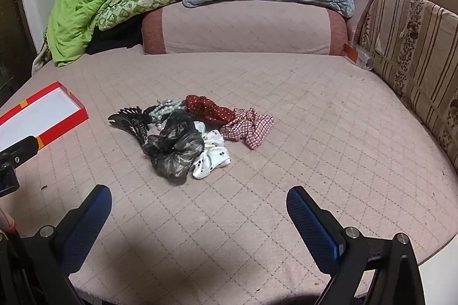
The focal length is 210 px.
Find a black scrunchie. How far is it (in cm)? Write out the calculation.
Position in the image: (173, 150)
Edges: (158, 173), (191, 116)
Size in the image = sqrt((191 - 158)^2 + (173 - 116)^2) = 66 px
Actual size ≈ 9.2 cm
Depth = focal length * actual size / size in the image = 210 * 9.2 / 66 = 29.3 cm
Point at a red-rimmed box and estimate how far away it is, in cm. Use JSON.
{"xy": [52, 111], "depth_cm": 45.4}
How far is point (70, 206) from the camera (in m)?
0.25
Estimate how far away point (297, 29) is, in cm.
62.9
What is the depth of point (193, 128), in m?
0.28
